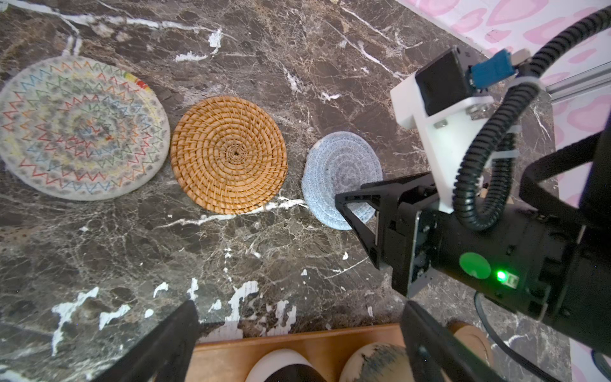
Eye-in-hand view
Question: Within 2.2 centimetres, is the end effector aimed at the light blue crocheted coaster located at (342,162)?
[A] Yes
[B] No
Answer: B

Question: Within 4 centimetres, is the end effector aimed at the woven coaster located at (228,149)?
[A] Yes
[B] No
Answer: B

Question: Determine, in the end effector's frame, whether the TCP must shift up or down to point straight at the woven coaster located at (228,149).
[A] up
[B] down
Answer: A

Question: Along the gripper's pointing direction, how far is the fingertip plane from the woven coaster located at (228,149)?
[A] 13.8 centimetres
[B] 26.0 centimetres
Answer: A

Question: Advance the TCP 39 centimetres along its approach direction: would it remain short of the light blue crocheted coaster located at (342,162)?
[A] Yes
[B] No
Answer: B

